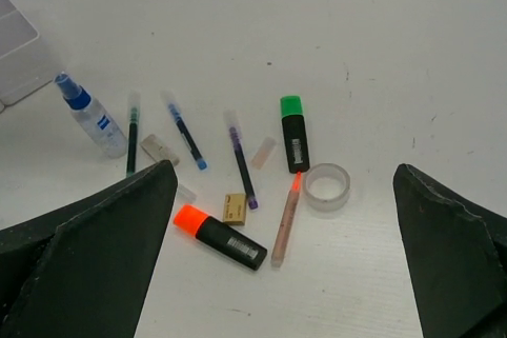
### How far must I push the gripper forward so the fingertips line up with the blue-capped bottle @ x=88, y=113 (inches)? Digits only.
8.3

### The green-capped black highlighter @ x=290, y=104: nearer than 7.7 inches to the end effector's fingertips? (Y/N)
N.

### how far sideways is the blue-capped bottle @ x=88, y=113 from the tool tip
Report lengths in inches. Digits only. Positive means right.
-8.9

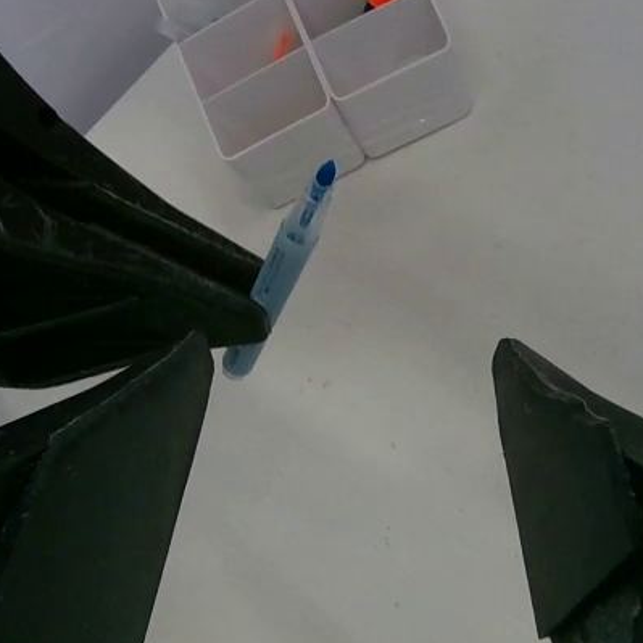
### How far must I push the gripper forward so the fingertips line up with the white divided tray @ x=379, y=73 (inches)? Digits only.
14.1

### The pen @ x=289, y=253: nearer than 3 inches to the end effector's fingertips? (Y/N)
Y.

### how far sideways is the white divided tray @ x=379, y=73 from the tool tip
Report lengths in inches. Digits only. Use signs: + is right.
0.2

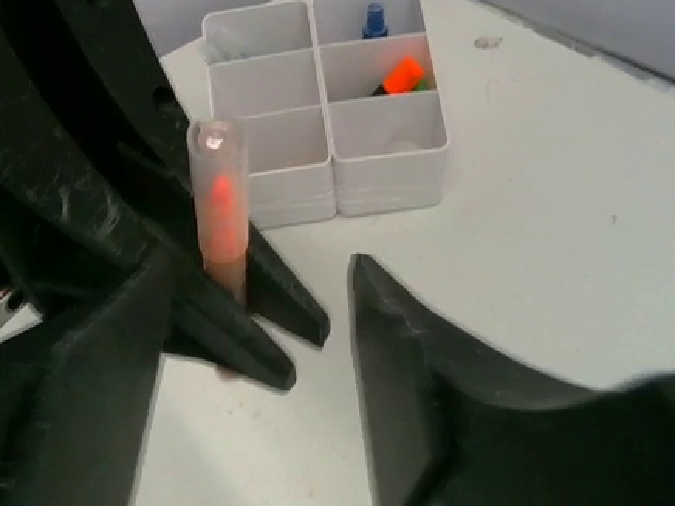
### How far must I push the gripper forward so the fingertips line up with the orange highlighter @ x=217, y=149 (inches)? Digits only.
0.3

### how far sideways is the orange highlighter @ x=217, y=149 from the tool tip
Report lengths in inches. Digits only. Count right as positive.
-0.3

